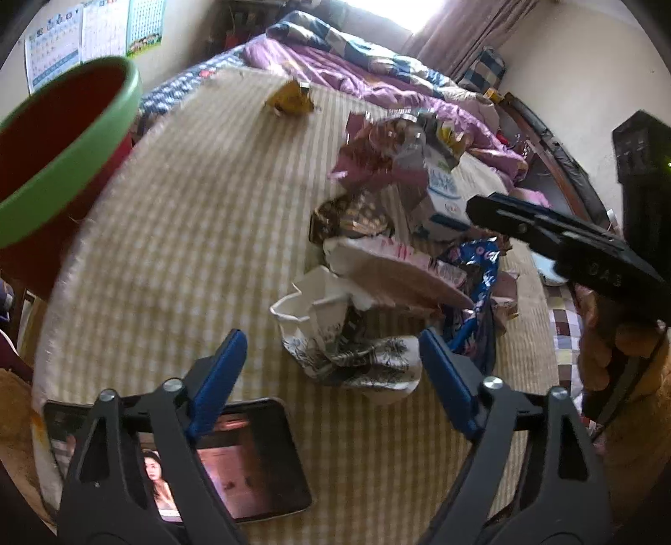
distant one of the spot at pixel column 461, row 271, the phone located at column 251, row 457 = the spot at pixel column 461, row 271
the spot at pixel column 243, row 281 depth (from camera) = 15.2 cm
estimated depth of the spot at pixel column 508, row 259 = 28.9 cm
